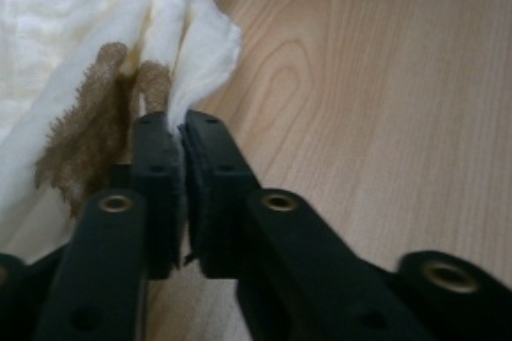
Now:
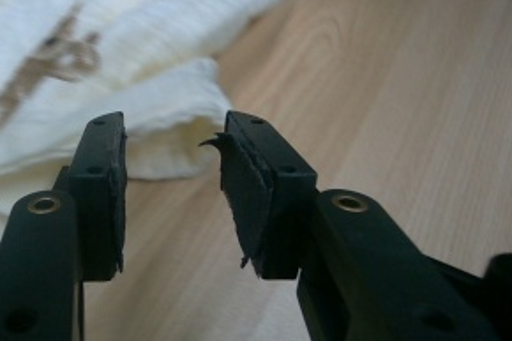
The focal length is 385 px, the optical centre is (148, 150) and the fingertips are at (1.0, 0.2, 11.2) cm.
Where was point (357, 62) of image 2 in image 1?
[337, 103]
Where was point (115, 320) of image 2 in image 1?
out of view
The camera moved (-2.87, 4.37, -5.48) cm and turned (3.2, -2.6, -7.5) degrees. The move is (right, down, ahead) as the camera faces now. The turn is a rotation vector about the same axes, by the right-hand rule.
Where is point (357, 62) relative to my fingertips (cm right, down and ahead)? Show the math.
Same point in image 1: (337, 103)
Lens distortion: small
Corrected for the turn = (337, 103) rotated by (-3.2, 2.6, 7.5) degrees = (362, 150)
Disparity in y = 150 − 62 = 88 px
Pixels from centre = 150 − 150 = 0 px
Depth = (focal length × move down − pixels from centre × move ahead) ÷ disparity = (385 × 4.37 − 0 × (-5.48)) ÷ 88 = (1682.45 − 0) ÷ 88 = 1682.45 ÷ 88 = 19.1 cm
Right of the camera = (x − centre x) × depth ÷ focal length = (357 − 148) × 19.1 ÷ 385 = 10.4 cm
Down from the camera = (y − centre y) × depth ÷ focal length = (62 − 150) × 19.1 ÷ 385 = -4.4 cm
From the fingertips = (right, down, depth) − fingertips = (10.4, -4.4, 19.1) − (1.0, 0.2, 11.2) = (9.4, -4.6, 7.9) cm
Would closing now pinch that exact spot? no
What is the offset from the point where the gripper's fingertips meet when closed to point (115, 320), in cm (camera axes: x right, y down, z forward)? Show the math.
Same point in image 1: out of view, so can't triangulate
Depth ≈ 12.7 cm
Right of the camera = (x − centre x) × depth ÷ focal length = (115 − 148) × 12.7 ÷ 385 = -1.1 cm
Down from the camera = (y − centre y) × depth ÷ focal length = (320 − 150) × 12.7 ÷ 385 = 5.6 cm
From the fingertips = (right, down, depth) − fingertips = (-1.1, 5.6, 12.7) − (1.0, 0.2, 11.2) = (-2.1, 5.4, 1.5) cm
Would closing now pinch that exact spot? no
